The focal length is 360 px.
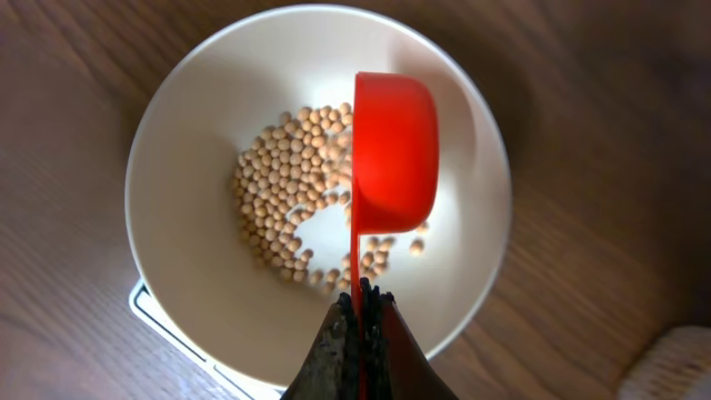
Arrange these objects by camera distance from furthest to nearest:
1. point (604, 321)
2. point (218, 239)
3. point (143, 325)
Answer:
point (143, 325), point (604, 321), point (218, 239)

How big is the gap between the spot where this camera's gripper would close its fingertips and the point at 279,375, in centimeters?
8.5

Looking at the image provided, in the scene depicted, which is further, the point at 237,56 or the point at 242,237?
the point at 242,237

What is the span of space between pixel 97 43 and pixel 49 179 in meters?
0.108

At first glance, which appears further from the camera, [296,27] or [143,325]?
[143,325]

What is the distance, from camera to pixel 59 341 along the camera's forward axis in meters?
0.273

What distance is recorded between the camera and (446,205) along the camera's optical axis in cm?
20.0

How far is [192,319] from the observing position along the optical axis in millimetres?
166

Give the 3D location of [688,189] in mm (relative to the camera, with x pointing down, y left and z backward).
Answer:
(-6, -228, -243)

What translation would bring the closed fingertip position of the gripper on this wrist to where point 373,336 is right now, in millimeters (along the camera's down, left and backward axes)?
(-6, -5, 21)

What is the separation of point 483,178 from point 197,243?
0.147 meters

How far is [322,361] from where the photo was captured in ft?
0.228

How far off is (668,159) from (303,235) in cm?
25.0

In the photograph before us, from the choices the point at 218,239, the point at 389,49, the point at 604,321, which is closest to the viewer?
the point at 389,49

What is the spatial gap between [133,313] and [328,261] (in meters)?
0.167

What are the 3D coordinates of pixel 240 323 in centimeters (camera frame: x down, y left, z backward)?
(6.3, 5.6, -18.0)

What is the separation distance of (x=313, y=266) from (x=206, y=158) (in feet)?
0.284

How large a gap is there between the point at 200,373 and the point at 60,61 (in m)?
0.256

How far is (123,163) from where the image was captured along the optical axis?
26.7 cm

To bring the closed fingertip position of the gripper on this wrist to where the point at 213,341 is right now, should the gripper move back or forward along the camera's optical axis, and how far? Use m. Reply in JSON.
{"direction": "forward", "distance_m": 0.069}

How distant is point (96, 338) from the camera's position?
0.890 ft

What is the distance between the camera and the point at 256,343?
0.173 m

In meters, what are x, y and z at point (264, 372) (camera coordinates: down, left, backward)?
(0.078, 0.039, -0.160)

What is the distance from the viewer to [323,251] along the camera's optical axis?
0.215 m

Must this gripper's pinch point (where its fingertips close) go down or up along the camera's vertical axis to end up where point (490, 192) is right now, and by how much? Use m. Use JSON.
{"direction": "up", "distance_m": 0.037}

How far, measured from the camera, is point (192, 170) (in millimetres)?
190
